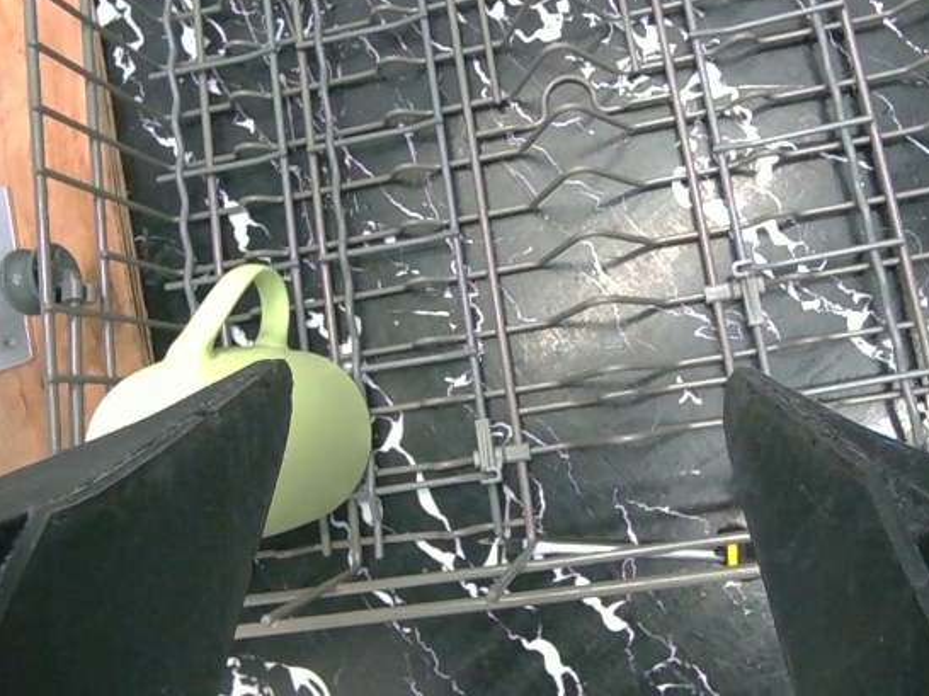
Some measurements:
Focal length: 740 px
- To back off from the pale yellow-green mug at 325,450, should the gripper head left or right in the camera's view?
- right
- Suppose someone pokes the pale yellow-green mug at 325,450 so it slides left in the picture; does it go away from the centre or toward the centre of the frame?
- away from the centre
